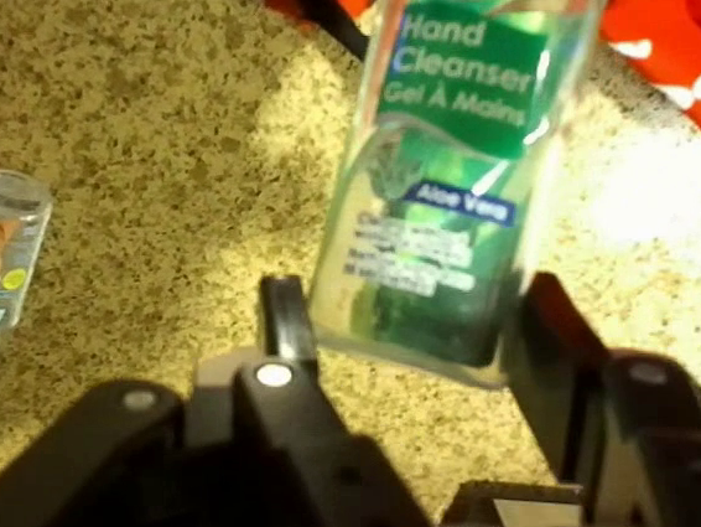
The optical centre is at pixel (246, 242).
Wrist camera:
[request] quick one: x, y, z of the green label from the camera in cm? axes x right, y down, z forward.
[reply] 3.5, -2.7, 14.8
